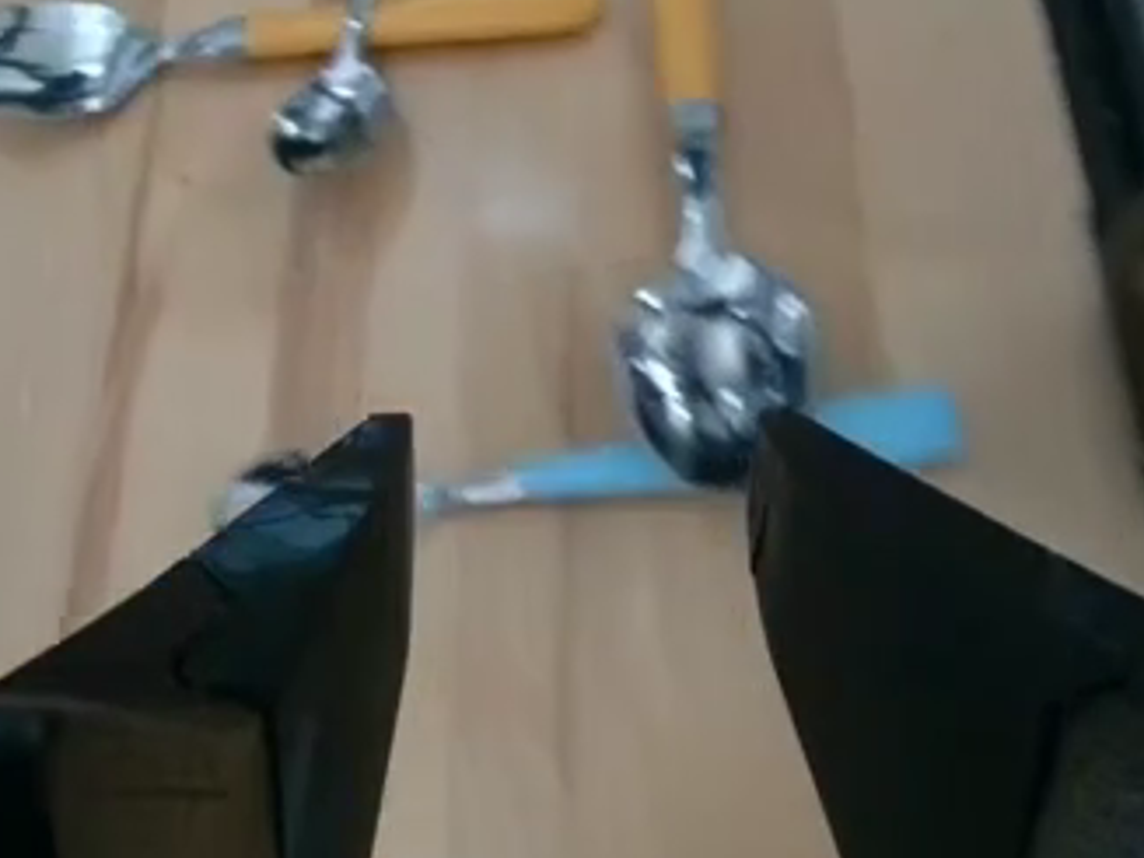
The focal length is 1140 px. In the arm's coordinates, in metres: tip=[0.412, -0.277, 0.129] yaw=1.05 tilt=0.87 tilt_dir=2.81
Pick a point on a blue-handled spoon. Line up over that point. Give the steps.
Blue-handled spoon: at (585, 474)
Where the gripper would land: (658, 688)
Gap right in the image ~ -0.012 m
Gap up in the image ~ 0.043 m
Image right, in the arm's axes = (cos(yaw), sin(yaw)) = (cos(1.05), sin(1.05)) = (0.498, 0.867)
Image up, in the arm's axes = (-sin(yaw), cos(yaw)) = (-0.867, 0.498)
Move = gap right * image right + gap up * image up = -0.012 * (0.498, 0.867) + 0.043 * (-0.867, 0.498) = (-0.043, 0.011) m
Goal = tip + move = (0.412, -0.277) + (-0.043, 0.011) = (0.369, -0.266) m
Length of the move = sqrt((-0.043)**2 + 0.011**2) = 0.044 m
Lined up before the move (within 0.02 m)? 0.044 >= 0.02, so no
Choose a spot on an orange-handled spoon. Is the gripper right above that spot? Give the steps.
Orange-handled spoon: at (683, 22)
Where the gripper would land: (658, 688)
Gap right in the image ~ 0.019 m
Gap up in the image ~ 0.154 m
Image right, in the arm's axes = (cos(yaw), sin(yaw)) = (cos(1.05), sin(1.05)) = (0.498, 0.867)
Image up, in the arm's axes = (-sin(yaw), cos(yaw)) = (-0.867, 0.498)
Move = gap right * image right + gap up * image up = 0.019 * (0.498, 0.867) + 0.154 * (-0.867, 0.498) = (-0.124, 0.093) m
Goal = tip + move = (0.412, -0.277) + (-0.124, 0.093) = (0.288, -0.184) m
Length of the move = sqrt((-0.124)**2 + 0.093**2) = 0.155 m
Lined up (within 0.02 m)? 0.155 >= 0.02, so no
